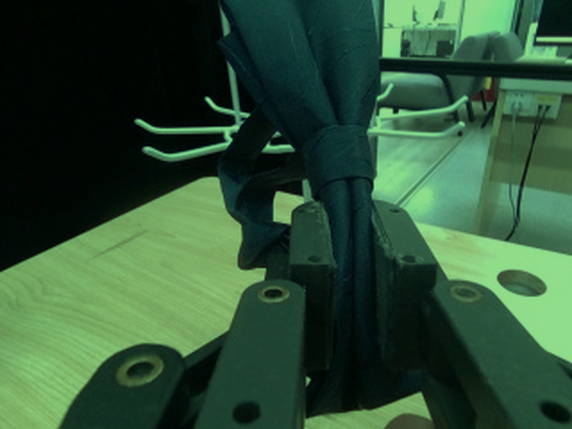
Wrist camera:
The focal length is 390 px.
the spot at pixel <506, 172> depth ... 1.386 metres
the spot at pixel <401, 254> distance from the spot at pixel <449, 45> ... 4.619 metres
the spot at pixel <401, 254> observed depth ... 0.076 metres
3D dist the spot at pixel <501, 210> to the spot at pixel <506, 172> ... 0.271 metres
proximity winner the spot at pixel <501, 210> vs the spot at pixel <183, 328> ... the spot at pixel <183, 328>
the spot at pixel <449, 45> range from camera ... 3.972 metres
